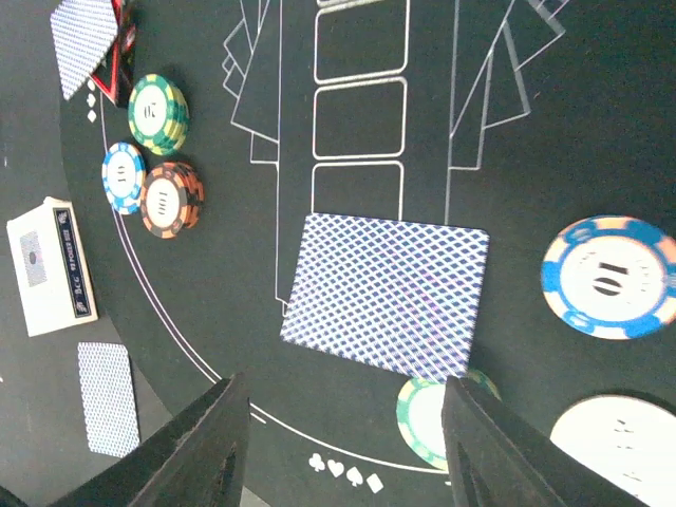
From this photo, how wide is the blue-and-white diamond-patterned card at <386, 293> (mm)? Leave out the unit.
87

